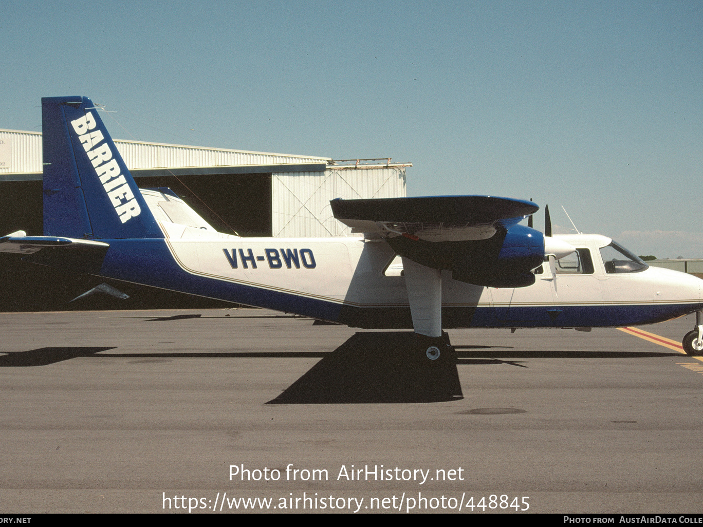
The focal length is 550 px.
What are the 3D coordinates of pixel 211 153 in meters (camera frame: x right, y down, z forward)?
(-7.17, -5.64, 28.43)

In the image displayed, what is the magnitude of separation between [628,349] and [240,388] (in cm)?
860

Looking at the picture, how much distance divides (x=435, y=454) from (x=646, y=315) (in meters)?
7.44

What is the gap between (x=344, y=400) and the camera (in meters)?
7.52

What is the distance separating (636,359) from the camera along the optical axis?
1069 centimetres

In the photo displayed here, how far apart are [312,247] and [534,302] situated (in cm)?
442

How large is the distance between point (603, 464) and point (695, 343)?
7.52 meters

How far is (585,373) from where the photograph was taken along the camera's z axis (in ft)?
30.5

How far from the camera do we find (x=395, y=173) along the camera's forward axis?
86.5ft

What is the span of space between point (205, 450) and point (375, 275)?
19.2 ft

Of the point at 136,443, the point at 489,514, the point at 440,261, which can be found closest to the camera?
the point at 489,514

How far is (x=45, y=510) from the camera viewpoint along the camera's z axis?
13.0ft

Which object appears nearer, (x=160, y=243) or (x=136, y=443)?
(x=136, y=443)

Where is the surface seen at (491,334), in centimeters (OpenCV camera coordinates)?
(399, 201, 1585)

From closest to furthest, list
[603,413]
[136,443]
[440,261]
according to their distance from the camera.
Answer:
[136,443], [603,413], [440,261]

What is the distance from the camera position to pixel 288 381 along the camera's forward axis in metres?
8.89

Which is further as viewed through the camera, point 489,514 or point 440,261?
point 440,261

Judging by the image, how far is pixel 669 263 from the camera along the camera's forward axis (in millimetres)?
68783

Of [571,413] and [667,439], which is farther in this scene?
[571,413]

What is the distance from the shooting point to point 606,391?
313 inches

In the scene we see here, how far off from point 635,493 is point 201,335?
13262 mm

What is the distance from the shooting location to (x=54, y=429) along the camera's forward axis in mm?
6204

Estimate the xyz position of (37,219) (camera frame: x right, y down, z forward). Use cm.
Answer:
(-2034, -284, 3570)
